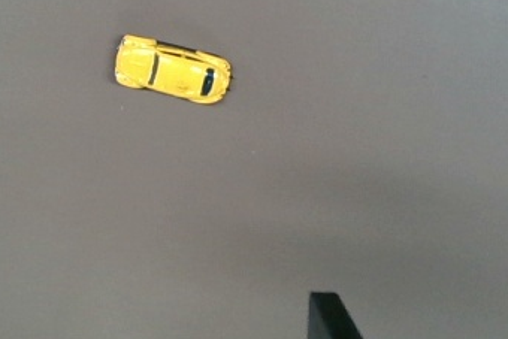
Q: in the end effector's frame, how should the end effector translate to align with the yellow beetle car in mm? Right: 6 millimetres / up: 40 millimetres.
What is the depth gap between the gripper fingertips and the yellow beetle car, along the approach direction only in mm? 357 millimetres.
